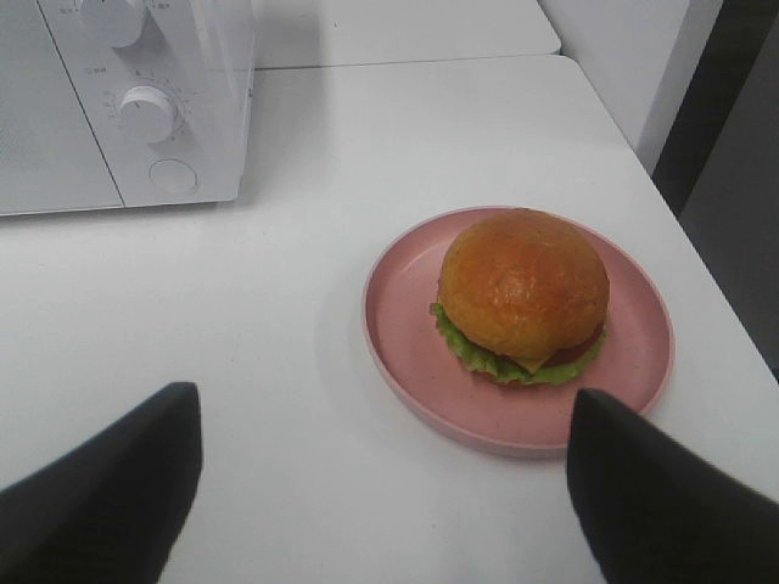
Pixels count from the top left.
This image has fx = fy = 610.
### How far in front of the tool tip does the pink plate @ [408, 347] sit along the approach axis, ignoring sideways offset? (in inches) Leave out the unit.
10.2

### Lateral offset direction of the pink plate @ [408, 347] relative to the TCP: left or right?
right

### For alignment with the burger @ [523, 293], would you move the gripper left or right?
right

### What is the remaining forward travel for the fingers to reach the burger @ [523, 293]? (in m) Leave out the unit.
0.192

